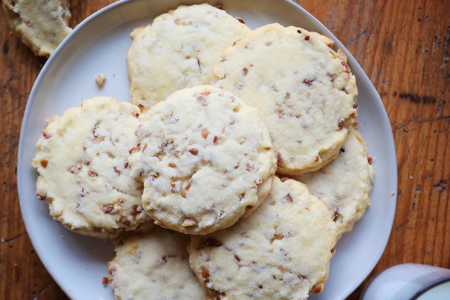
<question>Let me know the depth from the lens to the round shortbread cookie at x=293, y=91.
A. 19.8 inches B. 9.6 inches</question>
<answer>B. 9.6 inches</answer>
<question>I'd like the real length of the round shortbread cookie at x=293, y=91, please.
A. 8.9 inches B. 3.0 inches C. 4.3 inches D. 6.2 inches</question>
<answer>B. 3.0 inches</answer>
